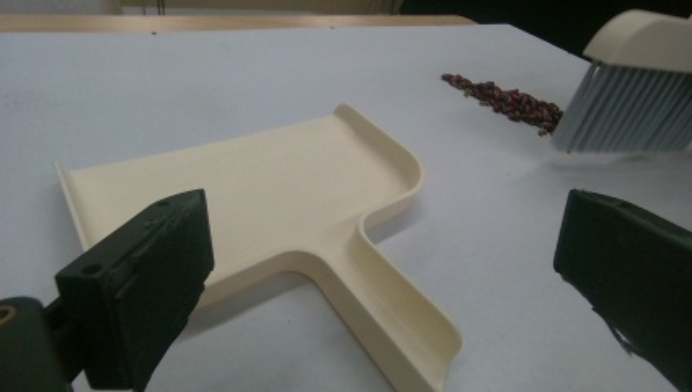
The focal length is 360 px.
**Question:** Which has the lower depth value, point (235, 54) or the handle @ (392, 311)? Reply in plain English.
**Answer:** The handle @ (392, 311) is closer.

**Question:** Please tell me whether point (617, 151) or point (278, 285) is farther from the camera. Reply in plain English.
**Answer:** Probably point (617, 151).

**Question:** Does point (650, 89) lie farther from the camera than point (603, 351)? True or false?
**Answer:** True.

